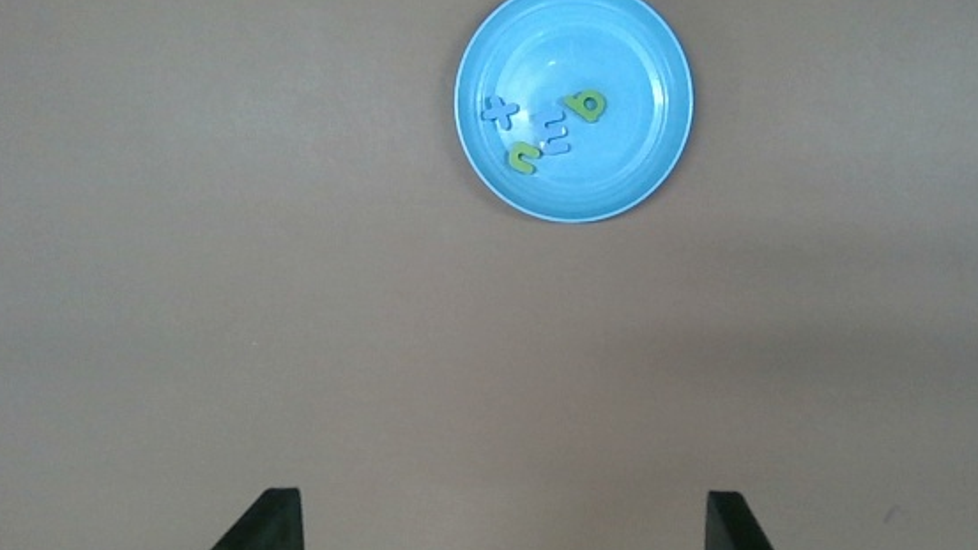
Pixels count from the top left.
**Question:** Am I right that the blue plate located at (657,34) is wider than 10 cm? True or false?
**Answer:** true

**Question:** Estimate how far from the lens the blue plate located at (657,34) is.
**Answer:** 568 mm

